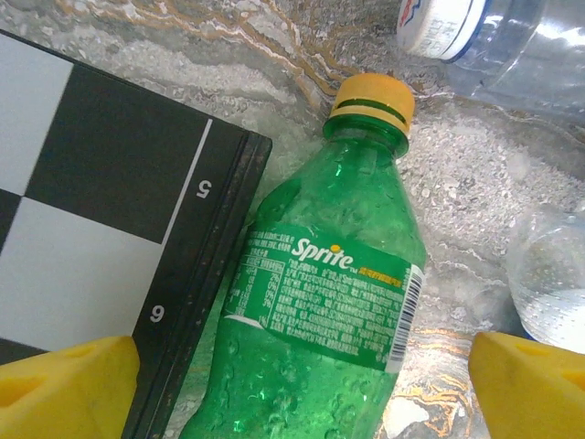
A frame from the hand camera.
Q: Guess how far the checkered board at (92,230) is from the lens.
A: 0.102 meters
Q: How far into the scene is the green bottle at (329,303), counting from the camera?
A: 0.093 meters
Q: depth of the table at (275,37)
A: 0.146 meters
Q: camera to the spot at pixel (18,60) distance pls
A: 0.097 meters
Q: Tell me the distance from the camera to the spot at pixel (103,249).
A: 0.102 meters
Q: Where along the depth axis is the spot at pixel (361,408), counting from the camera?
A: 0.095 meters
